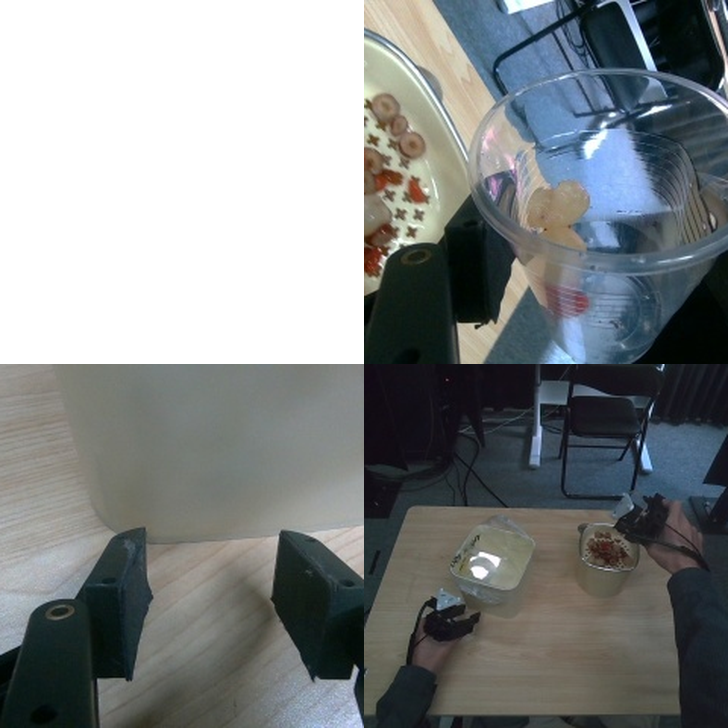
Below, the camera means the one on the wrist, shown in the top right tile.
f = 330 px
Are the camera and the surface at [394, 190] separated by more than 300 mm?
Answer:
nope
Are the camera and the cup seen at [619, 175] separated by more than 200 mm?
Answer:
nope
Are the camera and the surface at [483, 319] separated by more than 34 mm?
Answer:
yep
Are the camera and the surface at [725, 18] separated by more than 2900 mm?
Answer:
nope
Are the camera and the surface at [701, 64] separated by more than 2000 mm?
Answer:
nope
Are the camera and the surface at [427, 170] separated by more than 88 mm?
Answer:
yep
